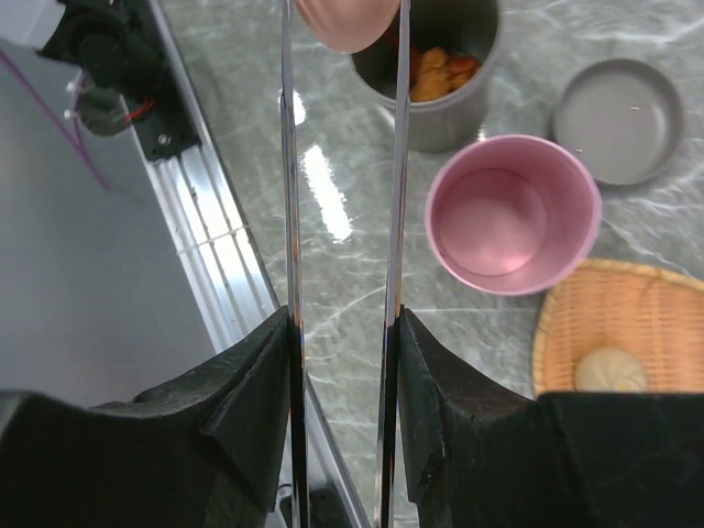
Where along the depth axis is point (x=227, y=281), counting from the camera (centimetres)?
around 49.2 centimetres

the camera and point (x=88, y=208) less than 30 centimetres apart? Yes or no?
no

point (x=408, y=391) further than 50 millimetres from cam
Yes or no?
yes

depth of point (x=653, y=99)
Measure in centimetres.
around 38.5 centimetres

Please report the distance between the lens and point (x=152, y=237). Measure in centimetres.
around 50.9 centimetres

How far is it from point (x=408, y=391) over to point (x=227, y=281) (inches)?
around 16.9 inches

